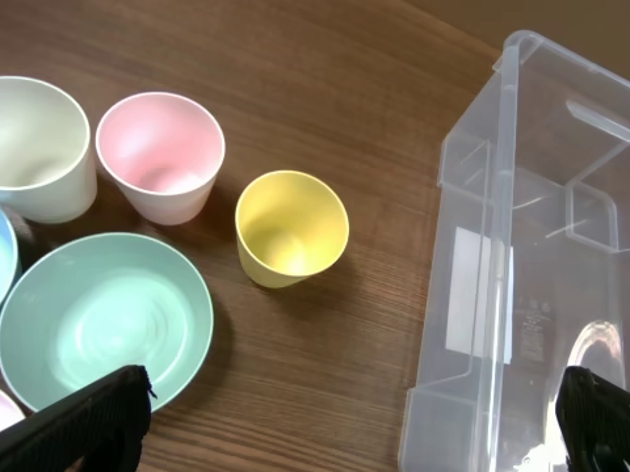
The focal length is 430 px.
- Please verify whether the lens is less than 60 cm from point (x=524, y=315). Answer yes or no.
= Yes.
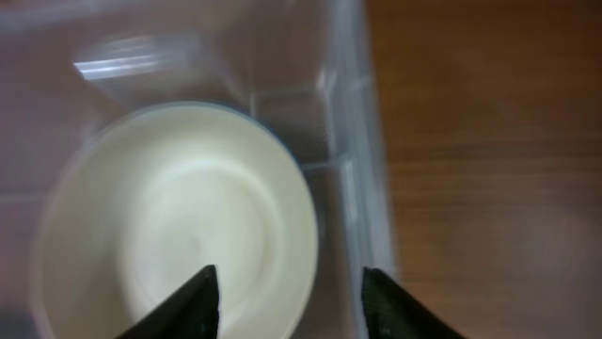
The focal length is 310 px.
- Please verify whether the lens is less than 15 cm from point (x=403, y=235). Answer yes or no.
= No.
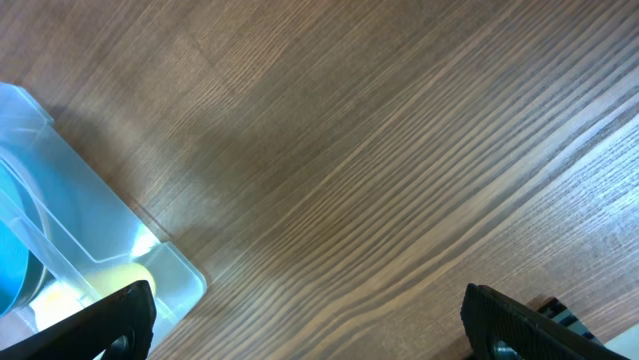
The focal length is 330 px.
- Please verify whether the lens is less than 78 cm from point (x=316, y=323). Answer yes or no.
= Yes.
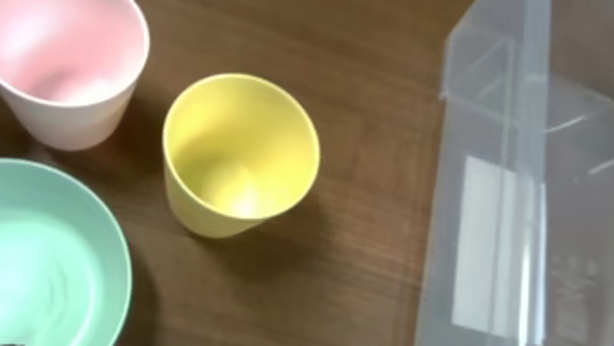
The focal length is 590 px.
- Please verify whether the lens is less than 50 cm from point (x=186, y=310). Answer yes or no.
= Yes.
